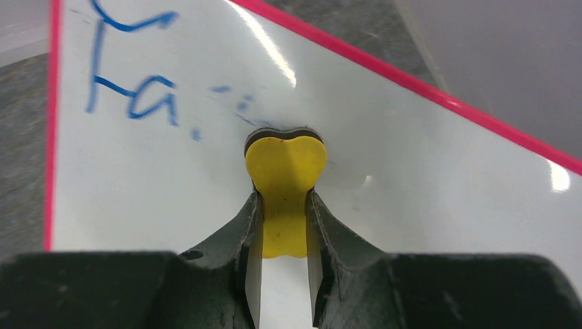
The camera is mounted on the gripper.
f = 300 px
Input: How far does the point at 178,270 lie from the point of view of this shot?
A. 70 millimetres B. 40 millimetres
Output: B.
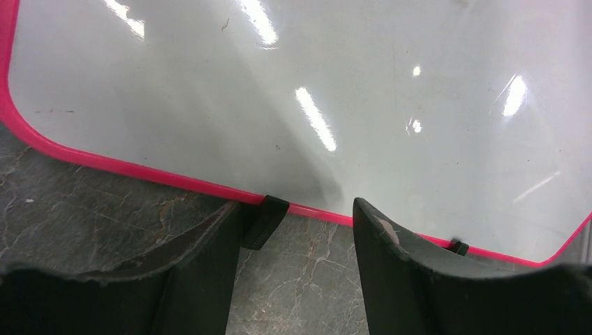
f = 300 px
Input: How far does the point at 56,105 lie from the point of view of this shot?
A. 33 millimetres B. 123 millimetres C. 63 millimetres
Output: B.
